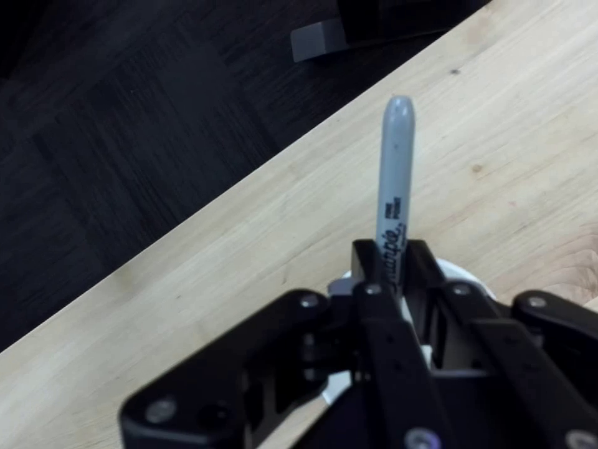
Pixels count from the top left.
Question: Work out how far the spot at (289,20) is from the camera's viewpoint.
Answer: Approx. 4.0 feet.

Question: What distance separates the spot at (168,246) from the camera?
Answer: Approx. 1.1 feet.

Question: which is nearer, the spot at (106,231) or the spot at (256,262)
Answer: The spot at (256,262).

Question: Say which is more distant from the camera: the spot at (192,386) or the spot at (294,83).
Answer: The spot at (294,83).

